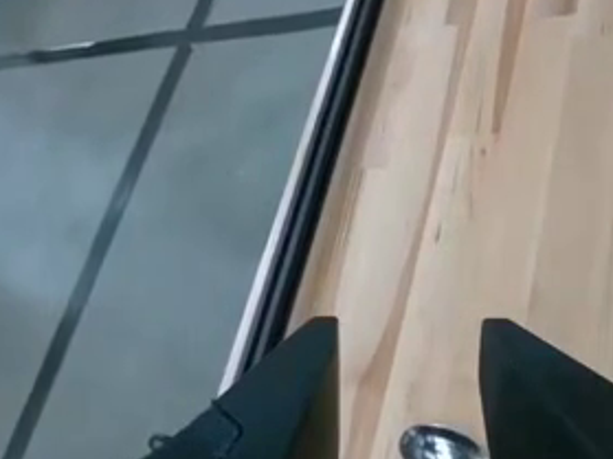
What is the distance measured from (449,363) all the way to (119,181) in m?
1.836

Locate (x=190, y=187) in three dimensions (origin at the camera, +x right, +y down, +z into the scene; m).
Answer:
(-0.319, -0.116, 2.000)

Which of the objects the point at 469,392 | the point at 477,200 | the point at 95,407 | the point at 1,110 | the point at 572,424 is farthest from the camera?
the point at 1,110

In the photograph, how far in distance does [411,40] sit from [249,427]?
1.972ft

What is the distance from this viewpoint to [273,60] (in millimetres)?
2077

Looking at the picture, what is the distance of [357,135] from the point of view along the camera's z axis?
0.611 metres

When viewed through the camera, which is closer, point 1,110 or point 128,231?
point 128,231

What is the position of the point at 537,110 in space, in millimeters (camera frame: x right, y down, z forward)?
(176, -90, 531)

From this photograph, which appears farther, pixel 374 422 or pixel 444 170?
pixel 444 170

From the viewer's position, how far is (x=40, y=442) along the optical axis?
6.013 ft

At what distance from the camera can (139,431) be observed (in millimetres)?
1688

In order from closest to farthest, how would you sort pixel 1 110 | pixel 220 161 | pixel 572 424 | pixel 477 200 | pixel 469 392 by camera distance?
1. pixel 572 424
2. pixel 469 392
3. pixel 477 200
4. pixel 220 161
5. pixel 1 110

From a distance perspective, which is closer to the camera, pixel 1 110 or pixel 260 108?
pixel 260 108

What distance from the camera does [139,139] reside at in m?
2.224

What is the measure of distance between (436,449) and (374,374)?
7.9 centimetres

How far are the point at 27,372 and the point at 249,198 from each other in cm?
77.7

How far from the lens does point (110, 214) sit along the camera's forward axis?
6.964 ft

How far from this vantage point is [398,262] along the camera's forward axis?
53.0 cm

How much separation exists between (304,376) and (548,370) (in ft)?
0.097

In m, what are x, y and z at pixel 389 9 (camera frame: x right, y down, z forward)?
(0.079, -0.206, 0.664)

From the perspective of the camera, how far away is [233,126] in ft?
6.639

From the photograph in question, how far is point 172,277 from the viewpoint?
1.871 m

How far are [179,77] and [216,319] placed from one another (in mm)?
899
